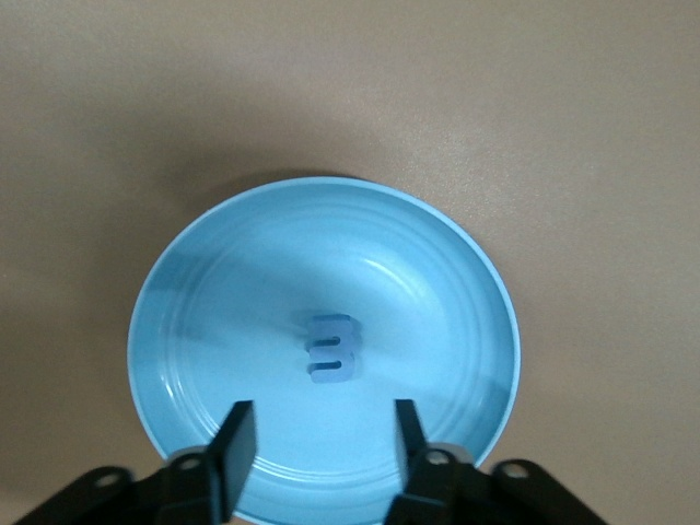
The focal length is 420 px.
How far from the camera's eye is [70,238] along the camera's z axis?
0.218 m

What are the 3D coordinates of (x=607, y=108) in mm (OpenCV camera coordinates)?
(127, -77, 209)

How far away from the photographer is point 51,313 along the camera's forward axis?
0.227 m

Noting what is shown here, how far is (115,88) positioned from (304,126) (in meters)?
0.092

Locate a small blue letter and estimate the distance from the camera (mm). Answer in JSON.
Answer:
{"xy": [333, 350], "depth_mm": 224}

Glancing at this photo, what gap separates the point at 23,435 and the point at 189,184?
0.594 ft

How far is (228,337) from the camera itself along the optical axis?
0.748 feet

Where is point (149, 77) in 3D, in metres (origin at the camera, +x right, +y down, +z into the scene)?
(-0.097, -0.089, 0.200)

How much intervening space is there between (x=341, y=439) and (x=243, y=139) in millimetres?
173

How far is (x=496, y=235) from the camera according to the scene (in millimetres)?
223

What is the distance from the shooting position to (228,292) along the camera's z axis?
0.222 m

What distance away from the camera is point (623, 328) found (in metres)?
0.238

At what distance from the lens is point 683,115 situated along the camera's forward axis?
0.210 meters

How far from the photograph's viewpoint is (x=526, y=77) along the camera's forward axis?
204mm

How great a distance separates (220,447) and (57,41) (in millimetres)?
199

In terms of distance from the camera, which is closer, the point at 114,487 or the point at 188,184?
the point at 114,487

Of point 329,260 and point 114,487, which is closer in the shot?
point 114,487

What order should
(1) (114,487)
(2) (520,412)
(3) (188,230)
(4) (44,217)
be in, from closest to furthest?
(1) (114,487) < (3) (188,230) < (4) (44,217) < (2) (520,412)
